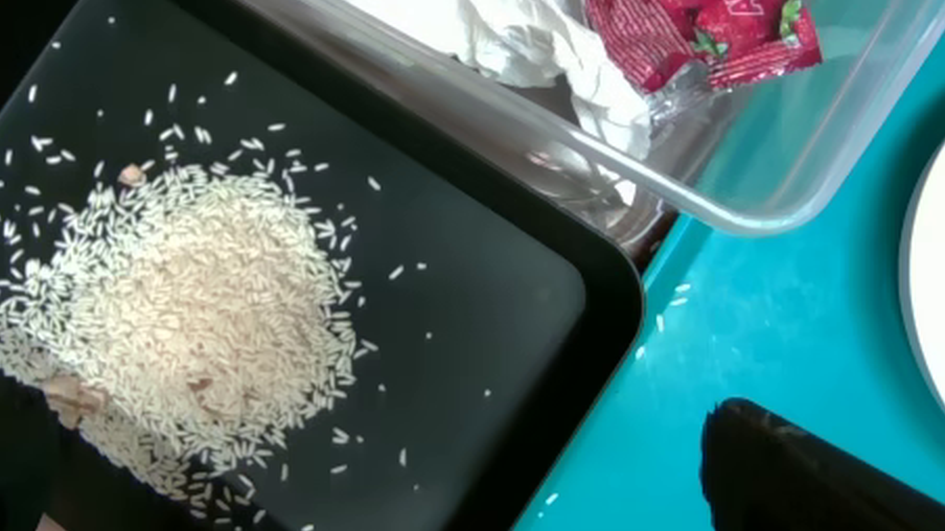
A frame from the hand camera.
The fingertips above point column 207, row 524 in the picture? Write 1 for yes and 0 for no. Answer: 1.
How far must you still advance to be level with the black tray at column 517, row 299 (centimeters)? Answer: 15 cm or so.
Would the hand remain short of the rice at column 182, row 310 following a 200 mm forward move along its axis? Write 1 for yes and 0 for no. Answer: 0
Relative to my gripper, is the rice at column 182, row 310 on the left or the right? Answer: Left!
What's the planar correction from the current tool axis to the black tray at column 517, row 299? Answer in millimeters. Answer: The gripper should go 52 mm to the right and 84 mm down.
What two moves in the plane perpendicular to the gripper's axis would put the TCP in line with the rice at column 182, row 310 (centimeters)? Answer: The alignment correction needed for the rice at column 182, row 310 in the gripper's own frame is 8 cm to the left and 9 cm down.
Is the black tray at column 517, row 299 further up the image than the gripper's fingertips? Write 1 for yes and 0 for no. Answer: 1.
